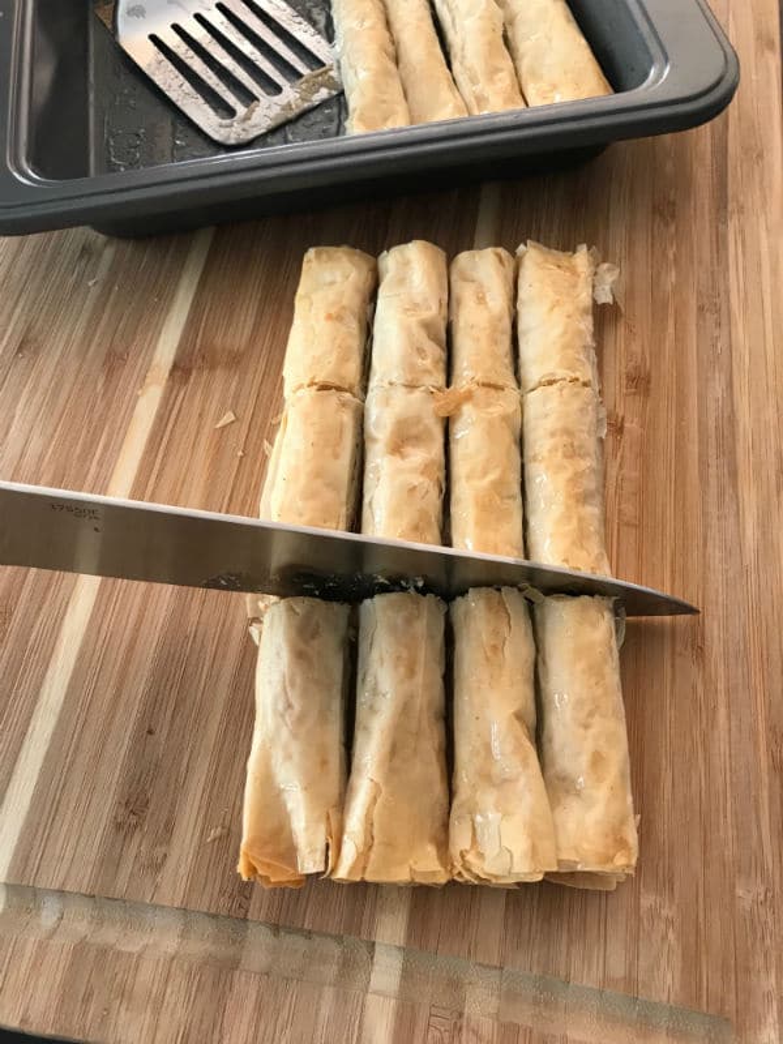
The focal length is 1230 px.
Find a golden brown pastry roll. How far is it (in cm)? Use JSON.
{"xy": [398, 747], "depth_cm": 32.7}
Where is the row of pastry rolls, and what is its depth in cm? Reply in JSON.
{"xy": [574, 546], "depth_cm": 34.9}
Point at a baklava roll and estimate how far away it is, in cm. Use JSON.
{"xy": [496, 744], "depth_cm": 32.7}
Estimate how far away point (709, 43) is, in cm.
40.1
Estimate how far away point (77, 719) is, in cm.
35.8
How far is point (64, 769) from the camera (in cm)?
35.1
